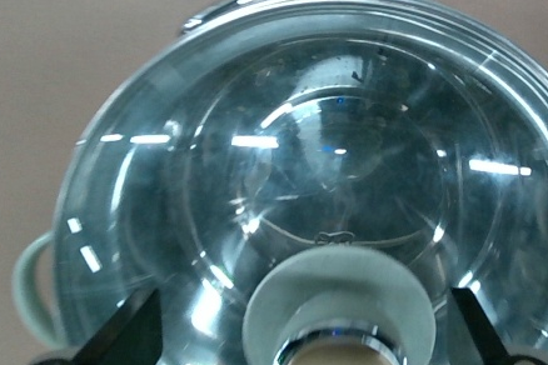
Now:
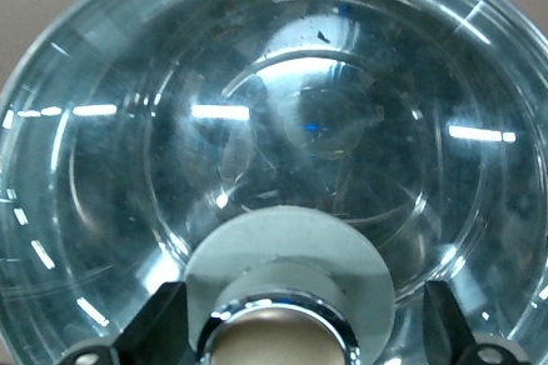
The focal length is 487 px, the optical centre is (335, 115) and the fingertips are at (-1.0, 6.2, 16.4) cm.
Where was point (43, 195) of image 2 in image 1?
[110, 218]
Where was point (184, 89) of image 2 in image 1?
[226, 120]
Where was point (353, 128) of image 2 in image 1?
[378, 159]
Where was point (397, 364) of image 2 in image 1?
out of view
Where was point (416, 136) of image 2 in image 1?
[435, 169]
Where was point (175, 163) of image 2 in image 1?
[215, 184]
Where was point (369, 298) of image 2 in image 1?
[412, 322]
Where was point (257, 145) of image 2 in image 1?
[288, 173]
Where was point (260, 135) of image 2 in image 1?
[292, 164]
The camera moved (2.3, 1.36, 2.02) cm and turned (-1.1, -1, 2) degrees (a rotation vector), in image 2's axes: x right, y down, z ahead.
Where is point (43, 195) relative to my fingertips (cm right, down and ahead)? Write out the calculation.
Match in image 1: (110, 218)
Lens distortion: small
Corrected for the turn = (110, 218) rotated by (1.1, 1, -2) degrees = (125, 215)
Disparity in x = 125 - 43 = 82 px
Pixels from centre = 125 - 335 = -210 px
Depth = (focal length * move right - pixels from centre * move ahead) / disparity = (487 * 2.3 - (-210) * 2.02) / 82 = (1120.1 - (-424.2)) / 82 = 1544.3 / 82 = 18.8 cm
Right of the camera = (x - centre x) * depth / focal length = (43 - 335) * 18.8 / 487 = -11.3 cm
Down from the camera = (y - centre y) * depth / focal length = (195 - 115) * 18.8 / 487 = 3.1 cm
From the fingertips = (right, down, depth) - fingertips = (-11.3, 3.1, 18.8) - (-1.0, 6.2, 16.4) = (-10.3, -3.1, 2.4) cm
Would closing now pinch that exact spot? no
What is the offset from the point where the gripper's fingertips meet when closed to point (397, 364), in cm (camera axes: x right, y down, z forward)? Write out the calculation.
Match in image 1: out of view, so can't triangulate
Depth by eye ≈ 21.0 cm
Right of the camera ≈ 2.7 cm
Down from the camera ≈ 10.9 cm
From the fingertips = (right, down, depth) - fingertips = (2.7, 10.9, 21.0) - (-1.0, 6.2, 16.4) = (3.7, 4.7, 4.6) cm
Would closing now pinch that exact spot? no
